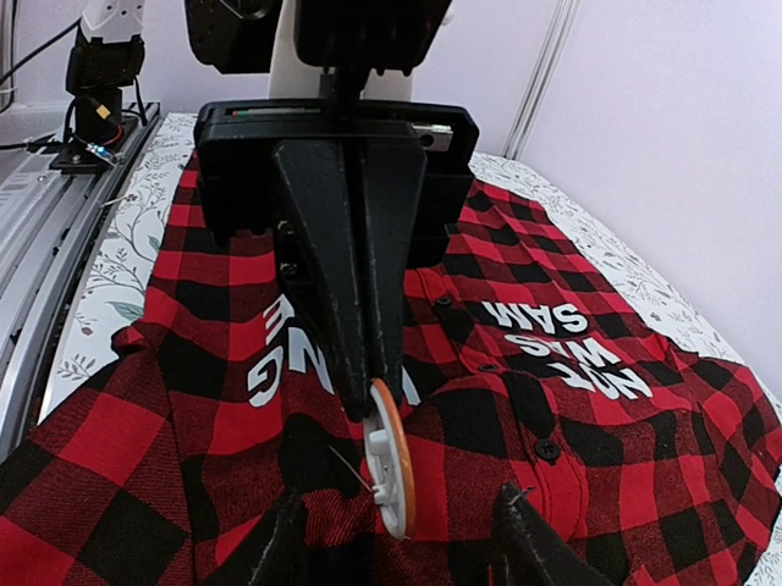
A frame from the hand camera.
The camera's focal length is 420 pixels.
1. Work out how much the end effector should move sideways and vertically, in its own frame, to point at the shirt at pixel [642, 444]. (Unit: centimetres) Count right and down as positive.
(14.5, 8.0)
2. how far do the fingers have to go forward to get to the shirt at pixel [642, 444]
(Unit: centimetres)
8.1
